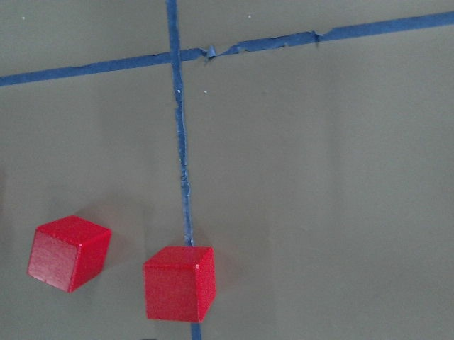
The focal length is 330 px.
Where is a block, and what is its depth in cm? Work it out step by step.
Pixel: (69, 246)
Edge pixels: (32, 243), (104, 262)
Size in the image = sqrt((104 - 32)**2 + (262 - 243)**2) = 74 px
Real size ~ 6.7 cm
Depth = focal length * real size / size in the image = 330 * 6.7 / 74 = 29.9 cm
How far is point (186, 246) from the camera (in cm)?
31.5
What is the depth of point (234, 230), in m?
0.31
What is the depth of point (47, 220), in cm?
34.8
